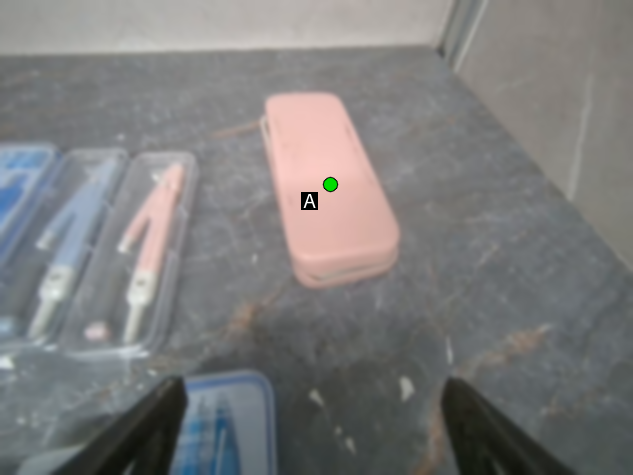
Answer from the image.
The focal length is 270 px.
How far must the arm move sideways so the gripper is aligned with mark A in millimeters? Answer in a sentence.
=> To line the gripper up with mark A, it needs to move 4 mm to the right.
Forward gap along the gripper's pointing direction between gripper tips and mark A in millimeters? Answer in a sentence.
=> Counting only the direction the gripper points, mark A is ahead of the jaw tips by 116 mm.
